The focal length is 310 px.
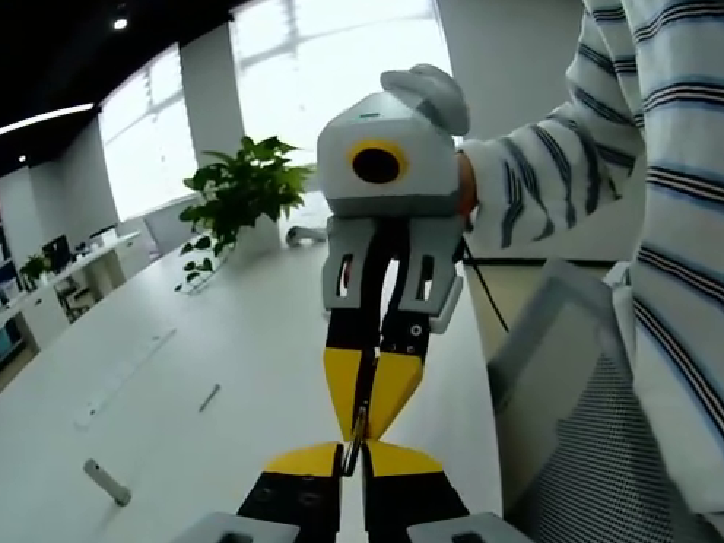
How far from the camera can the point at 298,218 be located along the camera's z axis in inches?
50.72

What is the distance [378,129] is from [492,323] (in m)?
1.758

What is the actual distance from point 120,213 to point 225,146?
2089 millimetres

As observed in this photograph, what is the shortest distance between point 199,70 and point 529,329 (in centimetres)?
323.6

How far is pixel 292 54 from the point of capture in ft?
6.821

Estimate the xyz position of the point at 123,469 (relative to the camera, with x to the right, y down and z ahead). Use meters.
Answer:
(-0.296, 0.235, 0.235)

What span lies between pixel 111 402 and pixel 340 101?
2445 mm

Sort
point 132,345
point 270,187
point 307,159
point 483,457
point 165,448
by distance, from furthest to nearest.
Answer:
point 307,159, point 270,187, point 132,345, point 165,448, point 483,457

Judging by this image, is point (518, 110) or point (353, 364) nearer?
point (353, 364)

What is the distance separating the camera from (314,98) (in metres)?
2.225

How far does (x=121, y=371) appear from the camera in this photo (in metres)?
0.426

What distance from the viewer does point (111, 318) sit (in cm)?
65.9

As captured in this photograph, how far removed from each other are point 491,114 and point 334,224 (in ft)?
7.640

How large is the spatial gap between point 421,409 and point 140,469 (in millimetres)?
347

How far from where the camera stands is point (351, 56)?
2020mm

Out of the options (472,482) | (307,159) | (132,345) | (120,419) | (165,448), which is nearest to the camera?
(472,482)

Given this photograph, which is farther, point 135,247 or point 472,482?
point 135,247

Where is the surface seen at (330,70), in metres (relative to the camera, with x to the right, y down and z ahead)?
(-0.227, -1.628, 2.101)

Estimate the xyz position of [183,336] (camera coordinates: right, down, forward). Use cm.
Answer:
(-34.7, 11.9, 51.8)

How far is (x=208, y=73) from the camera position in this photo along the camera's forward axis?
218.8 cm

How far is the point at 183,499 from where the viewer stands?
21.1cm

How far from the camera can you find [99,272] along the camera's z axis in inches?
97.45

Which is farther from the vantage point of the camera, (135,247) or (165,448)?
(135,247)
